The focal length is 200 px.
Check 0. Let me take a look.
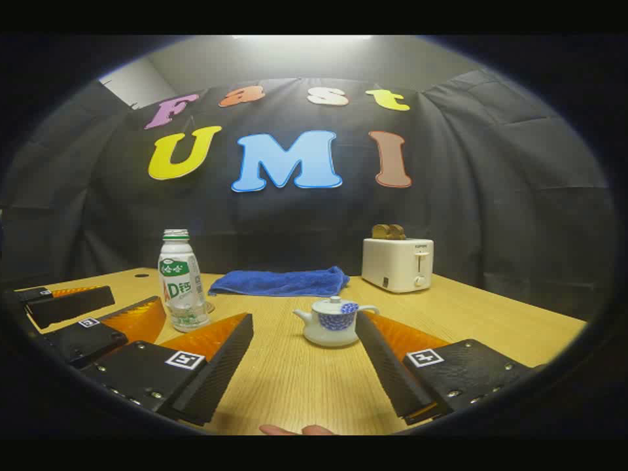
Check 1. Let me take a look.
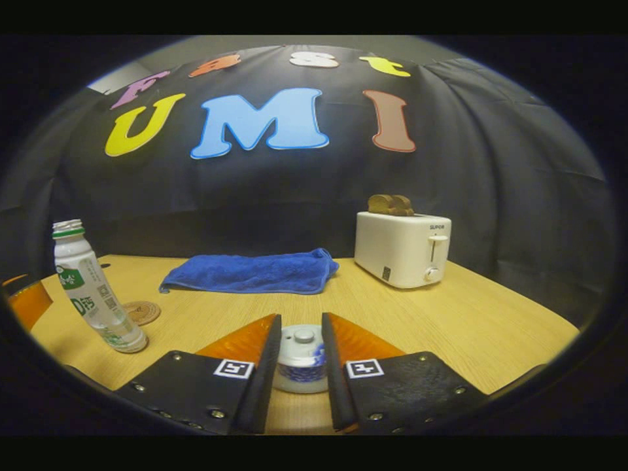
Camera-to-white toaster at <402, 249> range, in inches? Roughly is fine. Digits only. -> 14
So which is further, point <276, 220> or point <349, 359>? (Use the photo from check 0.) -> point <276, 220>
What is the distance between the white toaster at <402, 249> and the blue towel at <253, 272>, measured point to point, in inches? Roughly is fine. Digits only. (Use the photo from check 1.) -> 12
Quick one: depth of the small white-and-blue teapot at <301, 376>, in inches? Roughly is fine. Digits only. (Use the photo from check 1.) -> 4
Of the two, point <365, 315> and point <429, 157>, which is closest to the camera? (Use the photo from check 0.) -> point <365, 315>
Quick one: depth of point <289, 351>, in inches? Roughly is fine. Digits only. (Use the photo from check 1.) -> 5
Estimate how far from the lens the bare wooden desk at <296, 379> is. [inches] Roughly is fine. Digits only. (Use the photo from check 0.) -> 6
